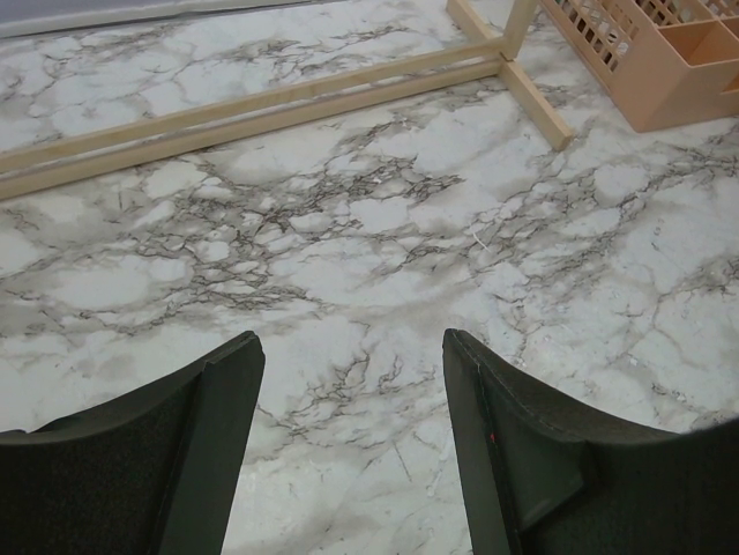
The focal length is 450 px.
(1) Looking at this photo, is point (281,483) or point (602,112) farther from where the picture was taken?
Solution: point (602,112)
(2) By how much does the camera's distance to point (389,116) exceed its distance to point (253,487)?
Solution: 18.2 centimetres
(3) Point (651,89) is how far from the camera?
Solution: 49.0 centimetres
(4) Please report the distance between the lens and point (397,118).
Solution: 50.5 centimetres
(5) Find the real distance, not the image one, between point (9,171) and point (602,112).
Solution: 62.8 centimetres
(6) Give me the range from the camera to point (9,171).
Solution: 41.2 centimetres
